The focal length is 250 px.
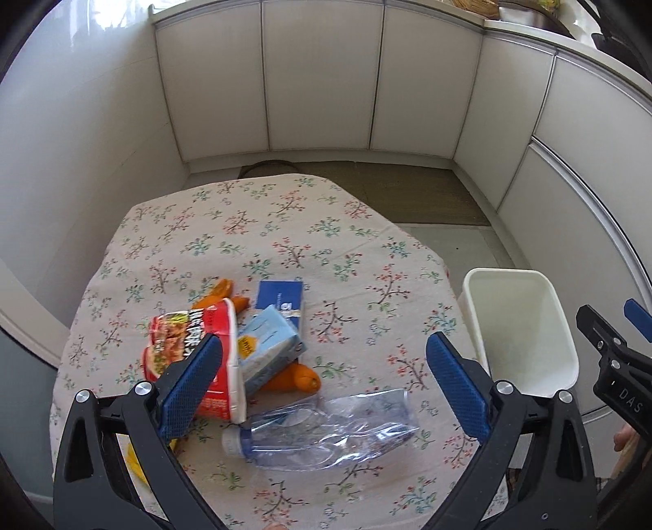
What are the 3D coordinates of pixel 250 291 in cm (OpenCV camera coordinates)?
(-9.7, 3.1, 31.3)

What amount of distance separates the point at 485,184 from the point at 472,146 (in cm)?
17.8

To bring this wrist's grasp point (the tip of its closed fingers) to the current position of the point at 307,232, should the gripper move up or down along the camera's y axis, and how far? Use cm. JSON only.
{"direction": "up", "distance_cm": 8.7}

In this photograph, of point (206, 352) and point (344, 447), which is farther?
point (344, 447)

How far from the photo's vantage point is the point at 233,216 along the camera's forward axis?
390 millimetres

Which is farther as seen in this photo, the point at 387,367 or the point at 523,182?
the point at 523,182

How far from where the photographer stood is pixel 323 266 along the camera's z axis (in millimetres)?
339

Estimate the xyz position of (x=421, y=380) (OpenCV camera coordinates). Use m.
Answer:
(0.107, 0.127, 0.245)

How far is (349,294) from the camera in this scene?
1.033ft

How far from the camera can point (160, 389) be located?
6.3 cm

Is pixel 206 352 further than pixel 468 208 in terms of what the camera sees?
No

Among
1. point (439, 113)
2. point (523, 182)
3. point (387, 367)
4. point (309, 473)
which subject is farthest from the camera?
point (439, 113)

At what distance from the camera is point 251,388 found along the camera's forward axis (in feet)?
0.689

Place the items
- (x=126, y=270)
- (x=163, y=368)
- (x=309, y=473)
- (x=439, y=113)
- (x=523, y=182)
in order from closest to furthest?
(x=163, y=368)
(x=309, y=473)
(x=126, y=270)
(x=523, y=182)
(x=439, y=113)

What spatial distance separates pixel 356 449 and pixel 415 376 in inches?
4.33

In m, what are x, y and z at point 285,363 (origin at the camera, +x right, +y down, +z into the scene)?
(-0.039, 0.091, 0.225)

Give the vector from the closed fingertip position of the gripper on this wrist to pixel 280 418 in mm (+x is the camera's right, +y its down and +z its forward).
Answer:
(-43, 108, 72)

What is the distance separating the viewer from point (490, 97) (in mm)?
611

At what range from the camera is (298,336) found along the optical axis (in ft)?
0.721

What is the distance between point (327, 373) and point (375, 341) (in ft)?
0.221

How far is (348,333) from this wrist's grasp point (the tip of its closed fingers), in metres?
0.160

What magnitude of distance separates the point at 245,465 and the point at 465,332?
0.302 meters

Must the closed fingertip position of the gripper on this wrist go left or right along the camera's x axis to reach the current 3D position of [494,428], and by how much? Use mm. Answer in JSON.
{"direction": "right", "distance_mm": 46}

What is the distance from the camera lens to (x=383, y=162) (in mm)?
1018

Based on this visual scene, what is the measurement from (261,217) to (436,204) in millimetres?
723

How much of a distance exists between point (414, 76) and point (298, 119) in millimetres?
471

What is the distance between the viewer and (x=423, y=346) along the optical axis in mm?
271
